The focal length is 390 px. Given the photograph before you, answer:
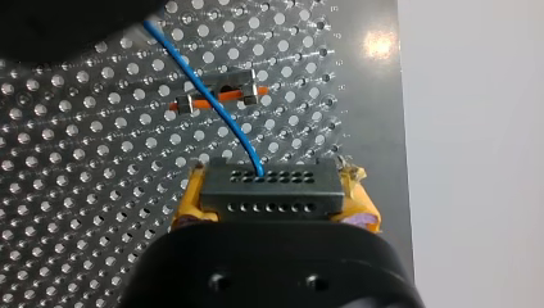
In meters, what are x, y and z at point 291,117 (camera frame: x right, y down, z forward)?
(0.017, -0.043, 0.351)

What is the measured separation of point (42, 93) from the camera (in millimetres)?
310

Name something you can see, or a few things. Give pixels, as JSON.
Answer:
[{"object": "black connector", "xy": [266, 186]}, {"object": "small clip", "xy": [218, 95]}]

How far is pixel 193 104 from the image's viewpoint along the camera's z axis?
1.080 ft

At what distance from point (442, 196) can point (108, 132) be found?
33.4 cm

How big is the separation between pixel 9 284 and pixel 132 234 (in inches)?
4.80

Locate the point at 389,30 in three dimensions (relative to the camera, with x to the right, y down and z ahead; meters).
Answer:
(0.101, -0.117, 0.337)

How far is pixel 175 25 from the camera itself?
32.4 cm

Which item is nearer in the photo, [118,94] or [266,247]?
[266,247]

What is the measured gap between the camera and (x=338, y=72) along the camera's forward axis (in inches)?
13.49

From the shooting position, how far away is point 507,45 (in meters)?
0.374

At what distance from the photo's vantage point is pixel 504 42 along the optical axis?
0.374m

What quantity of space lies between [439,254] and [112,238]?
1.114 ft

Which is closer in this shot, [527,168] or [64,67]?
[64,67]

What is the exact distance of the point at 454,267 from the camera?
436mm

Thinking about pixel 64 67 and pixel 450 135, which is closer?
pixel 64 67

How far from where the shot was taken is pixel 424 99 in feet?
1.244

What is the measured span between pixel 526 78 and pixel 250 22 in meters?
0.280
